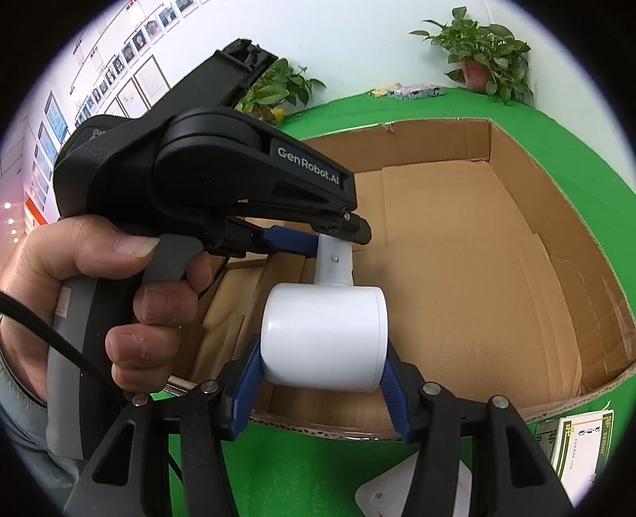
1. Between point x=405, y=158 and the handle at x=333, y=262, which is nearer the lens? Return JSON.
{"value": "handle at x=333, y=262"}
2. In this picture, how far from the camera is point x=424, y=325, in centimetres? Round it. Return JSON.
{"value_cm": 17}
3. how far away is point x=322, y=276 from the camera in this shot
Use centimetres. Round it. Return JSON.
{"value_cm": 15}
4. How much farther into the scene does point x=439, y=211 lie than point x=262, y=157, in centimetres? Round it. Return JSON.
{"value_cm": 17}
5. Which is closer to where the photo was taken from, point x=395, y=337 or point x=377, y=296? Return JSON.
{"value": "point x=377, y=296"}
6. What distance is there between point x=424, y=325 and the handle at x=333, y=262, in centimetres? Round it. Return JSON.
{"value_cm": 9}
